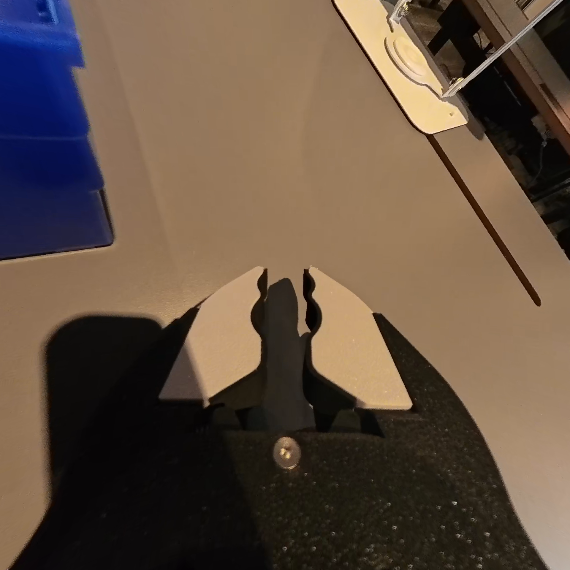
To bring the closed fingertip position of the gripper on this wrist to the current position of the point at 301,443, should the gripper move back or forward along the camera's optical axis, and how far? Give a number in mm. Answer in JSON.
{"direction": "back", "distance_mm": 93}

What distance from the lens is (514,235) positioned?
32.9 centimetres

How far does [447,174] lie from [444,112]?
11.7 centimetres

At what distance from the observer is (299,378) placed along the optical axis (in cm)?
15.1

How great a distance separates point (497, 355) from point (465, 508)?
0.268m

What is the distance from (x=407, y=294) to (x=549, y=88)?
5.512 feet

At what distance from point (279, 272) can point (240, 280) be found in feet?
0.195

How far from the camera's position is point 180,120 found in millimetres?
169

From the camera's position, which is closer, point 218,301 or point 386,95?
point 218,301

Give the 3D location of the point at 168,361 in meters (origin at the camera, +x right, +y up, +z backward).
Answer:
(-0.035, -0.023, -0.071)

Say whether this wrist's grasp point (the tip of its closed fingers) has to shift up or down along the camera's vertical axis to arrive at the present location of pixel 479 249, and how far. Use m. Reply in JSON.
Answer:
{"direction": "up", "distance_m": 0.031}

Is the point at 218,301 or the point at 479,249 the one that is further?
the point at 479,249

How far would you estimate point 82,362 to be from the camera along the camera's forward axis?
0.111m

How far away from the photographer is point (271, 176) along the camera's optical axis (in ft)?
0.617

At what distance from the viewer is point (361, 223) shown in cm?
21.4

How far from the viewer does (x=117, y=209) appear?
13.6 cm

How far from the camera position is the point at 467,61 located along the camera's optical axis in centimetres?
120.7

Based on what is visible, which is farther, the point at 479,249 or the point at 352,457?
the point at 479,249

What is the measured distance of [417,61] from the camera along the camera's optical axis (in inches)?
13.25

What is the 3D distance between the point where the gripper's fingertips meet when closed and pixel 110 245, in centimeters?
9.5

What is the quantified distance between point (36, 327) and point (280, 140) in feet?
0.662

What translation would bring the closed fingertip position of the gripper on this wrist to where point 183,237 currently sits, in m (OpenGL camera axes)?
(-0.062, 0.018, -0.003)

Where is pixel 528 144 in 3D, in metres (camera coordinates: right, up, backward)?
(1.159, 0.668, -1.138)

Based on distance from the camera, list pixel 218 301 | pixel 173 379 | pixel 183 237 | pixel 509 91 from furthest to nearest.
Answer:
pixel 509 91, pixel 183 237, pixel 218 301, pixel 173 379

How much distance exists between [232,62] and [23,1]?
0.168 meters

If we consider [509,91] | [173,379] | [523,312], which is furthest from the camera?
[509,91]

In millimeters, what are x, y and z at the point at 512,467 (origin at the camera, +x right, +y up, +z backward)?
(192, -154, -202)
